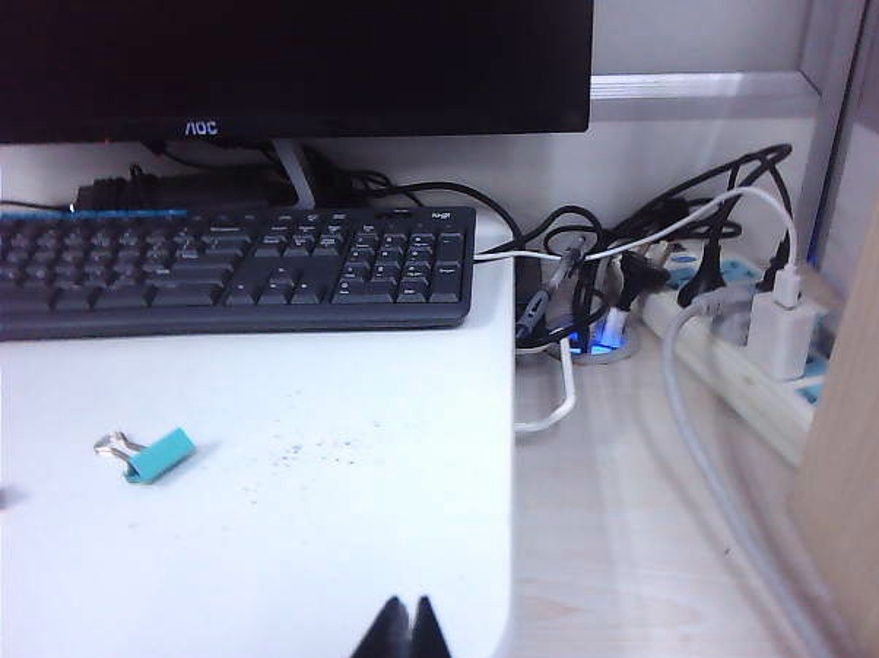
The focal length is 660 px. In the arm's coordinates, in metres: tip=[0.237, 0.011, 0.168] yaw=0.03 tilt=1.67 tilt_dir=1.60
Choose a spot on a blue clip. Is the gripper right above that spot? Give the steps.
Blue clip: pixel (148, 463)
Where the gripper would land: below the picture
Offset right in the picture ~ -0.133 m
Offset up in the picture ~ 0.158 m
Picture right, in the arm's axes = (cos(yaw), sin(yaw)) = (cos(0.03), sin(0.03)) = (1.000, 0.030)
Picture up, in the arm's axes = (-sin(yaw), cos(yaw)) = (-0.030, 1.000)
Move = offset right * picture right + offset up * picture up = -0.133 * (1.000, 0.030) + 0.158 * (-0.030, 1.000) = (-0.138, 0.154) m
Goal = tip + move = (0.237, 0.011) + (-0.138, 0.154) = (0.099, 0.165) m
Distance to move = sqrt((-0.138)**2 + 0.154**2) = 0.207 m
Lined up (within 0.02 m)? 0.207 >= 0.02, so no
